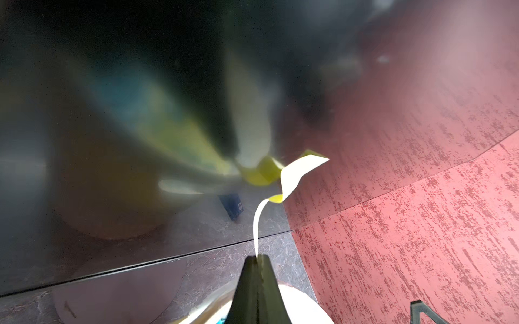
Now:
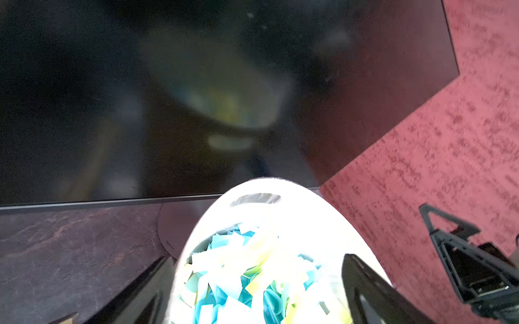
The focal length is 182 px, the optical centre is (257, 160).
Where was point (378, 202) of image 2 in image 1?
[342, 242]
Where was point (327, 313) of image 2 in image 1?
out of view
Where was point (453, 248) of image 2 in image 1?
out of view
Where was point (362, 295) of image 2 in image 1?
on the gripper
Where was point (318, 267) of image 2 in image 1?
out of view
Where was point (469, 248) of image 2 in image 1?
out of view
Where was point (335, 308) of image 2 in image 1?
out of view
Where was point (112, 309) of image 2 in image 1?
on the gripper
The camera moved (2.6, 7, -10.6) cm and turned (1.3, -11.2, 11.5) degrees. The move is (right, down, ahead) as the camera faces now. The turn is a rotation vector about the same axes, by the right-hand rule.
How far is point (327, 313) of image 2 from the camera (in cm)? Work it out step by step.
In image 1: out of view, so can't triangulate
Estimated depth ≈ 24.1 cm
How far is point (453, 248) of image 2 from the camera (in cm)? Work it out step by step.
In image 1: out of view, so can't triangulate
Estimated depth ≈ 25.0 cm
